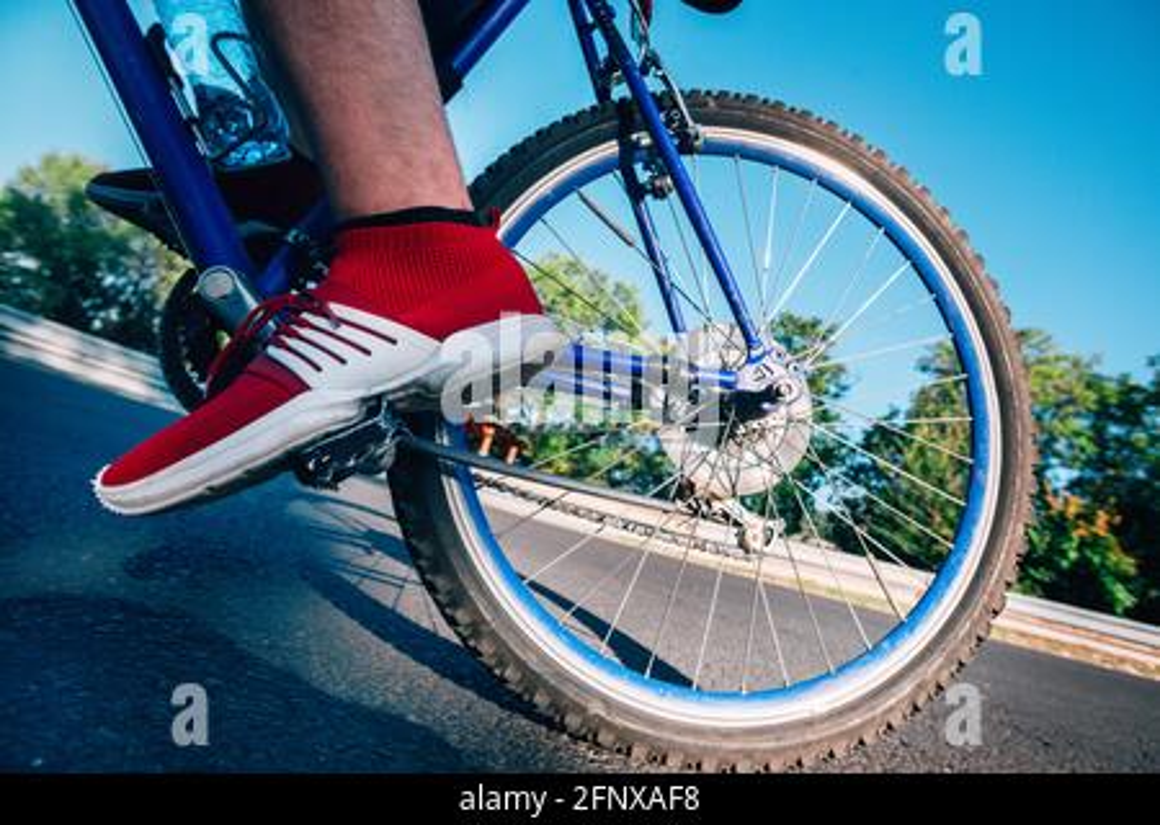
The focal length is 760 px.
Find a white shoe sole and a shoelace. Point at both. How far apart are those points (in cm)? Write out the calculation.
White shoe sole: at (300, 429), depth ≈ 42.2 cm
Shoelace: at (282, 336), depth ≈ 45.0 cm
Gap across the image ≈ 5.8 cm
Depth gap = 45.0 - 42.2 = 2.8 cm
Distance = √(gap across the image² + depth gap²) = √(5.8² + 2.8²) = 6.4 cm
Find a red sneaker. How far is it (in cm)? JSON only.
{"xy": [341, 359], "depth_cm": 42.9}
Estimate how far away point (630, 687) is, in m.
0.522
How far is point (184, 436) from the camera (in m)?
0.438
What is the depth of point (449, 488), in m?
0.532
